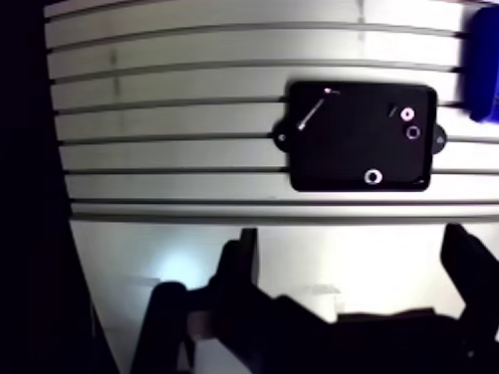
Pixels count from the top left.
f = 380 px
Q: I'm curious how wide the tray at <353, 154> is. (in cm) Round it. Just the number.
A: 15
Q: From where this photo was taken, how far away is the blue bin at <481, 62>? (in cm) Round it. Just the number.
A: 44
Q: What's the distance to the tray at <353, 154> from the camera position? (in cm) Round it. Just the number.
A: 52
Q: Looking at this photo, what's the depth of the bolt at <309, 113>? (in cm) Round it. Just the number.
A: 50
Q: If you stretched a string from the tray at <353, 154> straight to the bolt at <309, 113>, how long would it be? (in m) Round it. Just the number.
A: 0.08
